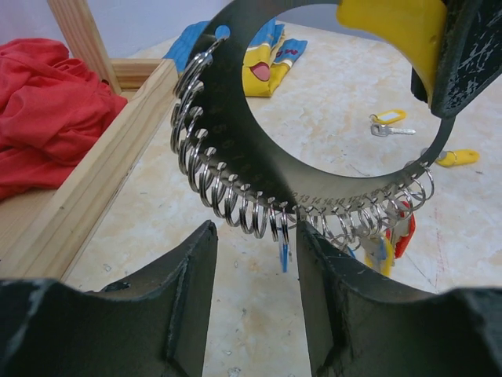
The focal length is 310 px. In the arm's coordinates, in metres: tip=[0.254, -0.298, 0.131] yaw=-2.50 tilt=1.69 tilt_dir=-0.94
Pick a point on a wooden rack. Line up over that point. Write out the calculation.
Wooden rack: at (45, 225)
Going straight down, the gripper lands at: (270, 327)
Offset right in the image: about -0.174 m
Offset up in the image: about 0.059 m
Image right, in the arm's axes = (cos(yaw), sin(yaw)) = (cos(-2.50), sin(-2.50)) = (-0.801, -0.598)
Image up, in the arm's axes = (-sin(yaw), cos(yaw)) = (0.598, -0.801)
Move = offset right * image right + offset up * image up = -0.174 * (-0.801, -0.598) + 0.059 * (0.598, -0.801) = (0.175, 0.057) m
Goal = tip + move = (0.254, -0.298) + (0.175, 0.057) = (0.429, -0.241) m
Length of the move = sqrt(0.175^2 + 0.057^2) = 0.184 m
Already lined up (within 0.02 m)? 0.184 >= 0.02, so no
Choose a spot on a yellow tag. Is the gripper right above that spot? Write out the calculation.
Yellow tag: at (389, 117)
Going straight down, the gripper lands at: (270, 327)
Offset right in the image: about 0.165 m
Offset up in the image: about 0.264 m
Image right, in the arm's axes = (cos(yaw), sin(yaw)) = (cos(-2.50), sin(-2.50)) = (-0.801, -0.598)
Image up, in the arm's axes = (-sin(yaw), cos(yaw)) = (0.598, -0.801)
Move = offset right * image right + offset up * image up = 0.165 * (-0.801, -0.598) + 0.264 * (0.598, -0.801) = (0.026, -0.310) m
Goal = tip + move = (0.254, -0.298) + (0.026, -0.310) = (0.280, -0.608) m
Length of the move = sqrt(0.026^2 + (-0.310)^2) = 0.311 m
Lined up (within 0.02 m)? 0.311 >= 0.02, so no
